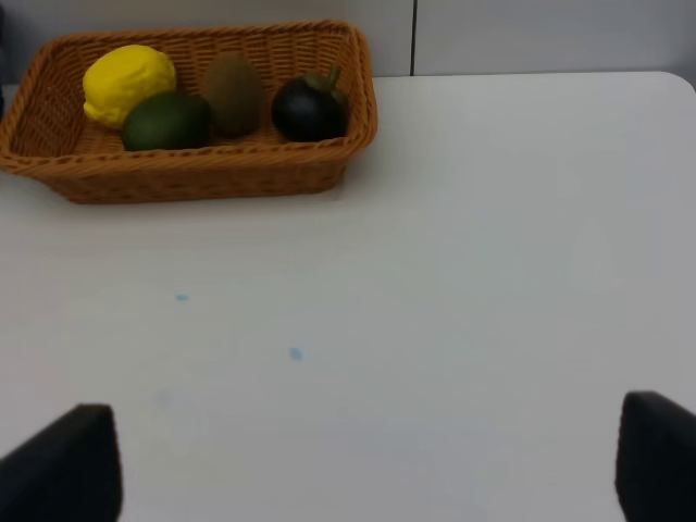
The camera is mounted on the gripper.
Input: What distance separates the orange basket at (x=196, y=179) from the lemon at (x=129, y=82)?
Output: 11.3 cm
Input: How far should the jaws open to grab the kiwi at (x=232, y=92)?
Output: 5.2 cm
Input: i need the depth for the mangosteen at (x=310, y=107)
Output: 54.4 cm
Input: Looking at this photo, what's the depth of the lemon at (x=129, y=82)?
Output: 56.7 cm
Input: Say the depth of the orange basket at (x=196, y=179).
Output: 53.5 cm
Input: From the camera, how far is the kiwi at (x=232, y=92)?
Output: 57.5 cm
